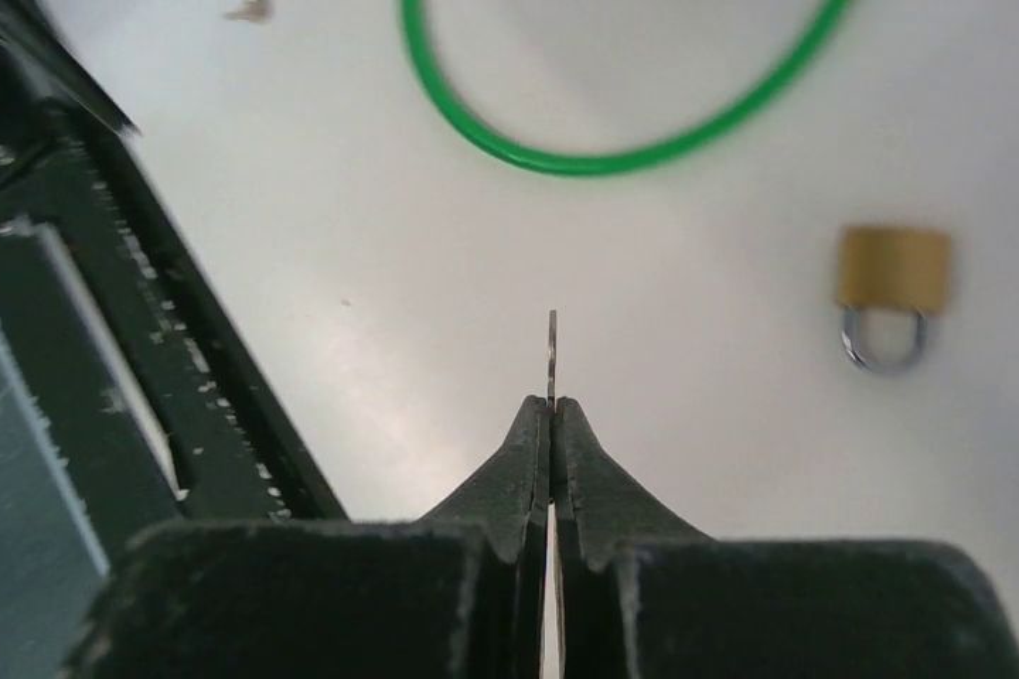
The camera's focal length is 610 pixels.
Operator: In this picture, how far from the camera is the small brass padlock, in millimeters?
Robot: 289
Operator: From the image, estimate how long the small brass padlock really is. Use millimeters.
Robot: 72
